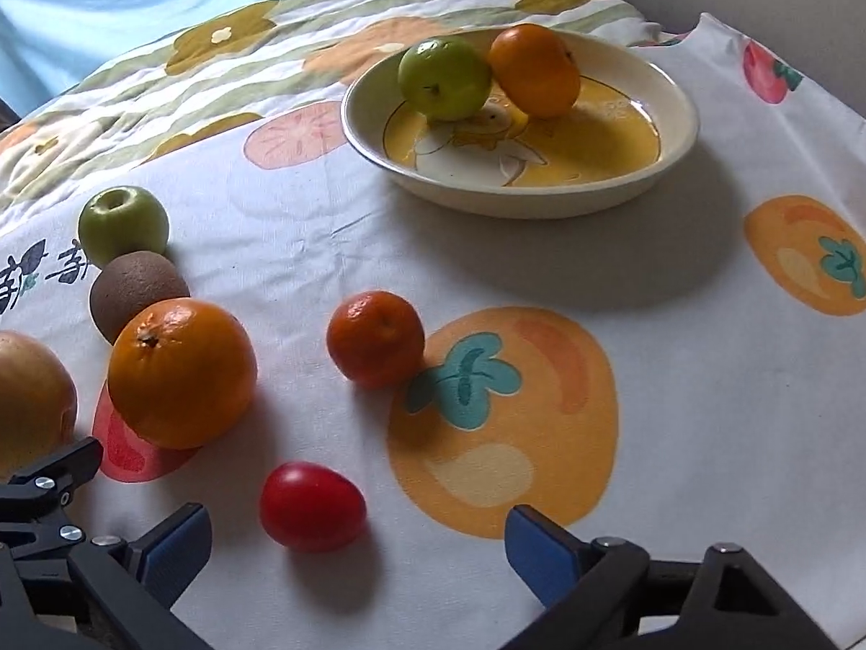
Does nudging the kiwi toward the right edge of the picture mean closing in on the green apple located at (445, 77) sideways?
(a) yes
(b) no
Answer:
(a)
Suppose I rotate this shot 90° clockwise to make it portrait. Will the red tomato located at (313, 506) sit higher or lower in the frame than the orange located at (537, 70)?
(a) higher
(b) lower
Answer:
(a)
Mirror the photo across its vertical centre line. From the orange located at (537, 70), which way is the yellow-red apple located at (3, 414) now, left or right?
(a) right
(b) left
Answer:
(a)
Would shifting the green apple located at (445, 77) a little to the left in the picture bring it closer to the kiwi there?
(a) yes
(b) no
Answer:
(a)
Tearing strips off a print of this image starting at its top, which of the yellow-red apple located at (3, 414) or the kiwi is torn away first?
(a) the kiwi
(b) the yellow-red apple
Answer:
(a)
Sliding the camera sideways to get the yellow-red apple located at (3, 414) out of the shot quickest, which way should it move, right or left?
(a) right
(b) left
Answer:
(a)
